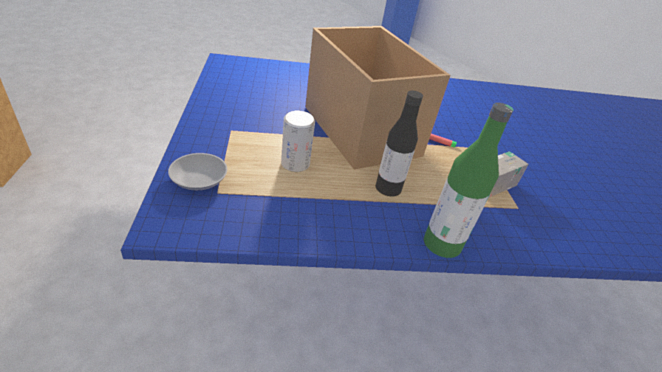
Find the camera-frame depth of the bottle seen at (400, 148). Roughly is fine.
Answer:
32 in
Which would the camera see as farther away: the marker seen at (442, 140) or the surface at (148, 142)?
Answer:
the surface at (148, 142)
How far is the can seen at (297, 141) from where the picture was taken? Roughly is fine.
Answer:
34 in
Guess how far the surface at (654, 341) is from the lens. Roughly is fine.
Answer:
59 in
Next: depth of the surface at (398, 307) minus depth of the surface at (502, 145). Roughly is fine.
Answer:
13 in
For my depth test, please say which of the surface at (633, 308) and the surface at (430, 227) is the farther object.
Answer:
the surface at (633, 308)
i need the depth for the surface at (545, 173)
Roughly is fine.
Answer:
41 in
